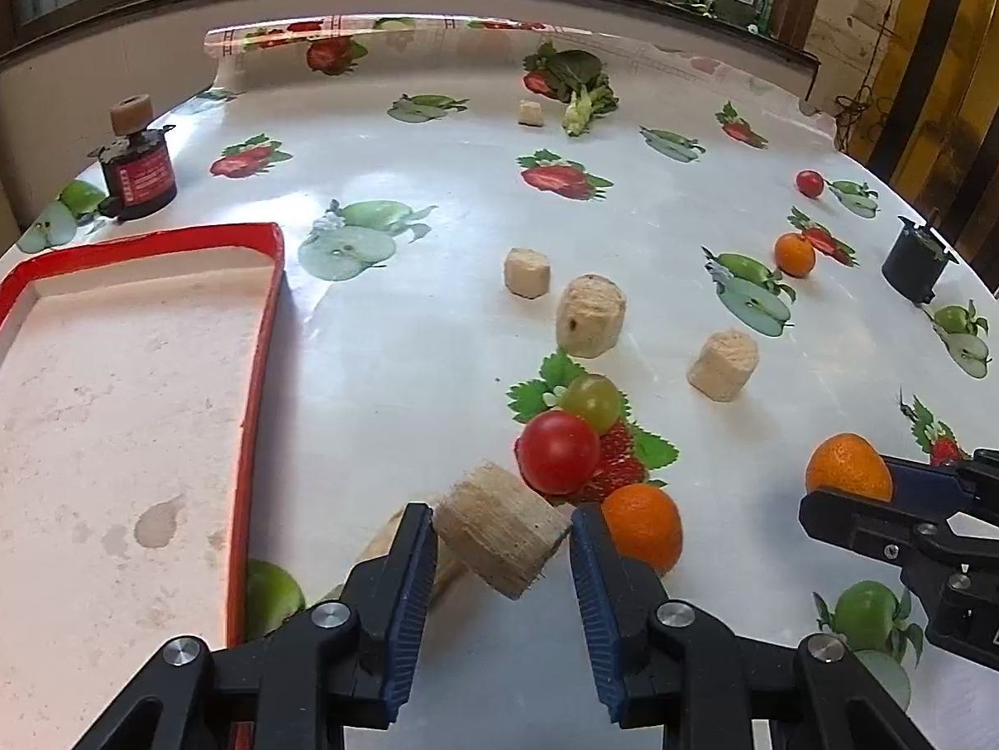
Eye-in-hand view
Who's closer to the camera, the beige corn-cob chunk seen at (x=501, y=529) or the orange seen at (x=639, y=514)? The beige corn-cob chunk sits closer.
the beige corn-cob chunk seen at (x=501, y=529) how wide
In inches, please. Close to 1.1 in.
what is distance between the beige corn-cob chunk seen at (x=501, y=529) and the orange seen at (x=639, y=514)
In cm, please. Looks like 7.4 cm.
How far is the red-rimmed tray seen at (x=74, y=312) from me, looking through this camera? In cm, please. Maybe 22.9 cm.
